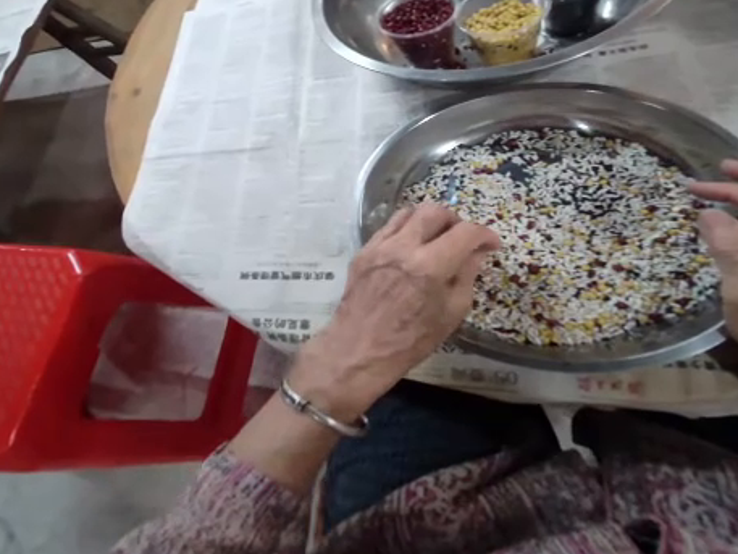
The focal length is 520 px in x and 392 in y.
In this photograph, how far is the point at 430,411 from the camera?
0.41m

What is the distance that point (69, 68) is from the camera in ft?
4.92

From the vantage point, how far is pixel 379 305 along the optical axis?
0.30 metres

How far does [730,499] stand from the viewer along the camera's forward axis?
1.234 ft

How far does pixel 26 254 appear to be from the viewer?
62.2cm

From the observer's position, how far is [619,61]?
1.249ft

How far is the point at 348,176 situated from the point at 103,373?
0.92 m

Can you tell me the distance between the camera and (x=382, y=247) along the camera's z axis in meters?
0.30

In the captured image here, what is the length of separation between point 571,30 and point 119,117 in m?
0.47

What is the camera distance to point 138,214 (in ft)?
1.55

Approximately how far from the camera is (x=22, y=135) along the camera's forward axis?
135.7 centimetres

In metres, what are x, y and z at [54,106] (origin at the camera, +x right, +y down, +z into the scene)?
(-0.954, -0.669, 1.357)

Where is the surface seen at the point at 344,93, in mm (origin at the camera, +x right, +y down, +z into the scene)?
(-20, -220, 437)

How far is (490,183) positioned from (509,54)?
0.14 meters

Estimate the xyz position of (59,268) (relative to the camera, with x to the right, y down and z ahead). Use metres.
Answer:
(-0.369, -0.011, 0.596)
